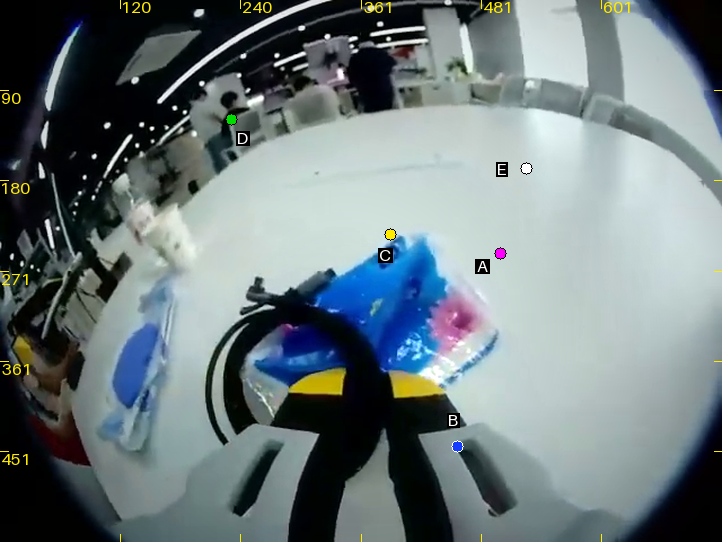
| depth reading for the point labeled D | 78.0 in |
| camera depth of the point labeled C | 8.4 in |
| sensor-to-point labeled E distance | 10.1 in |
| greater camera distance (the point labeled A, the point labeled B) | The point labeled A |
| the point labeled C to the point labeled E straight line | 9.0 in |
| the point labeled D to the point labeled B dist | 117.5 in |
